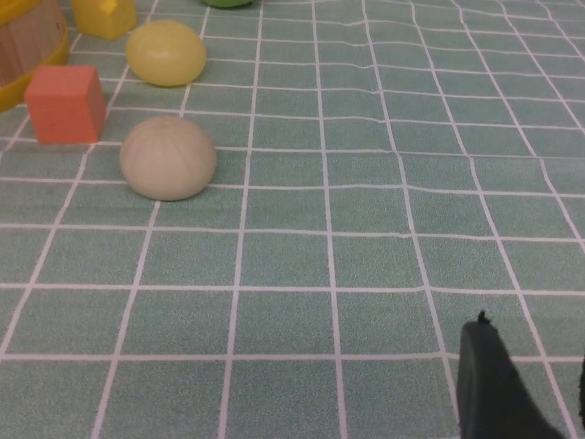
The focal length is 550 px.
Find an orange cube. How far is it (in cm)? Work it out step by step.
Pixel: (64, 93)
Edge pixels: (26, 104), (105, 104)
Size in pixels = 105 - 26 = 79 px
Real size ≈ 4.7 cm
Depth = focal length · real size / size in pixels = 550 · 4.7 / 79 = 32.7 cm
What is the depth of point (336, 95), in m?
0.416
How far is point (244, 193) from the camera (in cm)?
32.7
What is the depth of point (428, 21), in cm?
52.4
